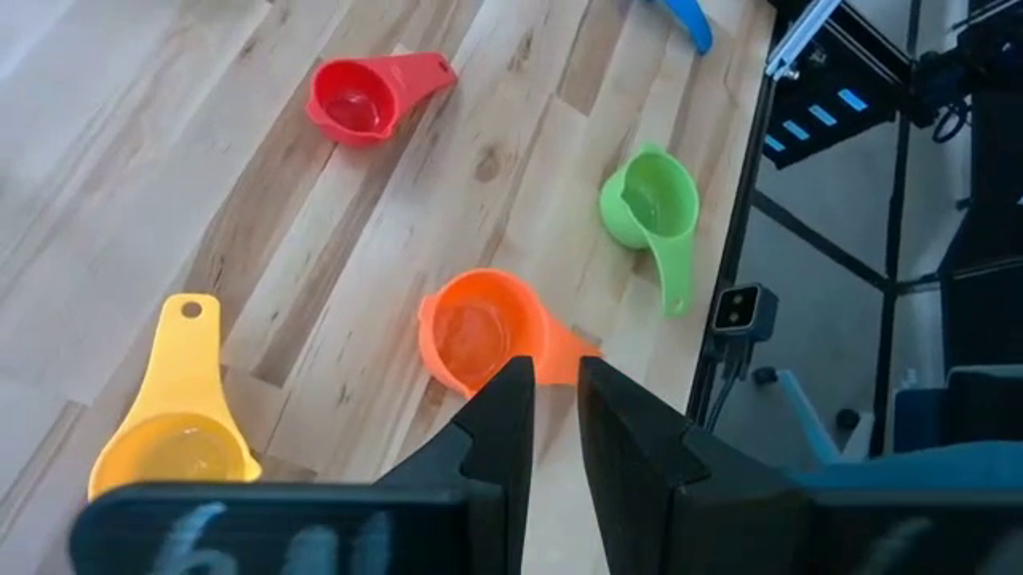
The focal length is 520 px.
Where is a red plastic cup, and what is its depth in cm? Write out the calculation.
Position in the image: (368, 88)
Endpoints: (307, 106), (426, 96)
Size in pixels = √((426 - 307)² + (106 - 96)²) = 119 px
Physical size ≈ 9.0 cm
Distance = focal length × physical size / size in pixels = 520 × 9.0 / 119 = 39.3 cm
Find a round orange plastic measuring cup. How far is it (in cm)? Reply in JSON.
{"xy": [176, 441], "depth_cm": 29.2}
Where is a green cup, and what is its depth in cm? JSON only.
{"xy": [648, 192], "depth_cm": 47.4}
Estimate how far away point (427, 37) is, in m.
0.432
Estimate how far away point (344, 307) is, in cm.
36.2
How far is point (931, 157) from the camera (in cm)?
238.4
